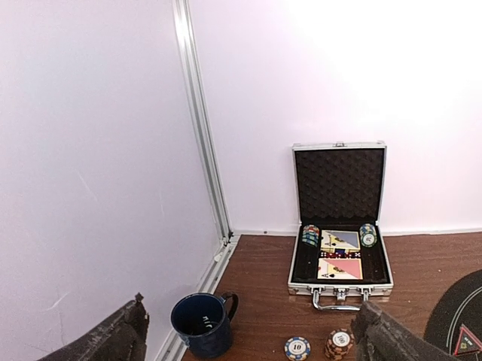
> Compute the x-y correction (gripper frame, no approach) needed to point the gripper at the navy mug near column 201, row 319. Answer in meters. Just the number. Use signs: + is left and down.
0.085, 0.292
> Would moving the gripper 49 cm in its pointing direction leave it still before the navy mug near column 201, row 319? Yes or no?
no
